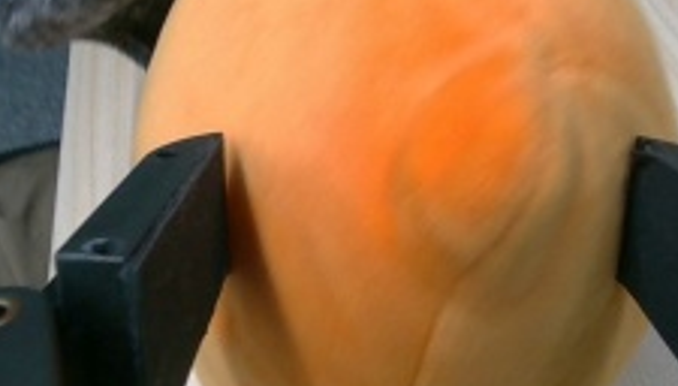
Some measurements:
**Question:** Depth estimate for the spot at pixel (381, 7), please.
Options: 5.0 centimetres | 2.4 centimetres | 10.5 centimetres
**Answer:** 10.5 centimetres

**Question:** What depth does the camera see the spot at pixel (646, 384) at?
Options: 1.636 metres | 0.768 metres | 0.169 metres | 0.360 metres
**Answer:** 0.169 metres

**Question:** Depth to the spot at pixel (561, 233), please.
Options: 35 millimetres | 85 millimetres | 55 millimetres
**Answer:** 85 millimetres

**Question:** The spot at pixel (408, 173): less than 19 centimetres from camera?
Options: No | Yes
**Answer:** Yes

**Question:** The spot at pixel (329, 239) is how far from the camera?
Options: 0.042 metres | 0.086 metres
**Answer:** 0.086 metres

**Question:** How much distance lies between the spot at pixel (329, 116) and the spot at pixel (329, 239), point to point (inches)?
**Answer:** 0.6 inches

